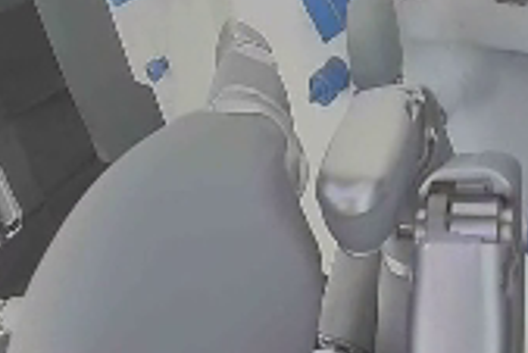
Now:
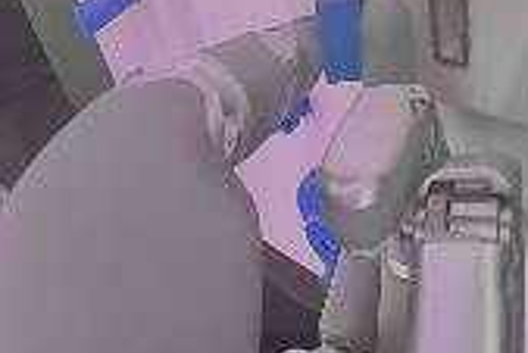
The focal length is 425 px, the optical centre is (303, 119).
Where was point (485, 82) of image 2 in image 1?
out of view
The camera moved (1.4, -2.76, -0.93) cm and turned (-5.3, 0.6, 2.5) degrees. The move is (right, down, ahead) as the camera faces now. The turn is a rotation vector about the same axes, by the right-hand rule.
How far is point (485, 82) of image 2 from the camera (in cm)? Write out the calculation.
Same point in image 1: out of view, so can't triangulate
Estimated depth ≈ 11.8 cm
